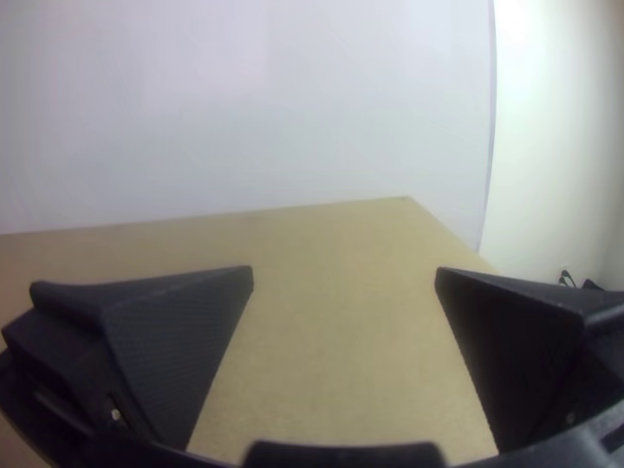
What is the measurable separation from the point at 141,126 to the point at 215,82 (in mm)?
205

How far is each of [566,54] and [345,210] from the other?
2.934 ft

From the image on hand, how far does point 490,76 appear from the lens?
587 millimetres

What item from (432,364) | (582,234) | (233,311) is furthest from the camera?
(582,234)

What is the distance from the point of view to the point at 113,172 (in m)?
0.61

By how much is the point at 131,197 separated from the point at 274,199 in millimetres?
372

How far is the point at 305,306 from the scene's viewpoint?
31.1cm

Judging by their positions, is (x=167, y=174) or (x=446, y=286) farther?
(x=167, y=174)

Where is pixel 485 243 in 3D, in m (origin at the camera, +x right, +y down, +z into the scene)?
(0.533, 0.043, 0.811)

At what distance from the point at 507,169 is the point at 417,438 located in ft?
2.63

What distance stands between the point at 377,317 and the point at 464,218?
2.004ft

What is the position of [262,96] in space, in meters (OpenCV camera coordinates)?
(-0.112, -0.288, 0.582)

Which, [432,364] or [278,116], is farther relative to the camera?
[278,116]

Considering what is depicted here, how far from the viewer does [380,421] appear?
18.1 cm

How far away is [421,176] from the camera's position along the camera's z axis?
694 mm

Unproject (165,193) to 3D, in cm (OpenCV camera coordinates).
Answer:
(-35.5, -8.7, 65.4)

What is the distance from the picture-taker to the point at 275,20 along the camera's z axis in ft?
1.66

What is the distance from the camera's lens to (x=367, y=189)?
69.6 cm

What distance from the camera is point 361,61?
22.17 inches

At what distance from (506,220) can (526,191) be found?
4.51 inches

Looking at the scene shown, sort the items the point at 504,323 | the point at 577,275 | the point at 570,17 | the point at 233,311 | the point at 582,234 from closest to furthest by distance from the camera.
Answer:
the point at 504,323 < the point at 233,311 < the point at 570,17 < the point at 582,234 < the point at 577,275

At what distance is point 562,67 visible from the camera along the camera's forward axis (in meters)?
0.57

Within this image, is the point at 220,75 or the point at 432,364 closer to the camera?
the point at 432,364
